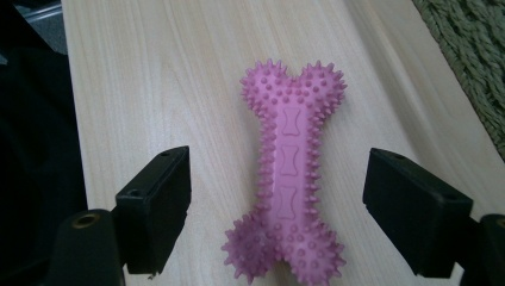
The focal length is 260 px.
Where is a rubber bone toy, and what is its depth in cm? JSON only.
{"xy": [281, 232], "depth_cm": 12.1}
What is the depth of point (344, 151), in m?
0.155
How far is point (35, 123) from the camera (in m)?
0.247
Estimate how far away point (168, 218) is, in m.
0.078
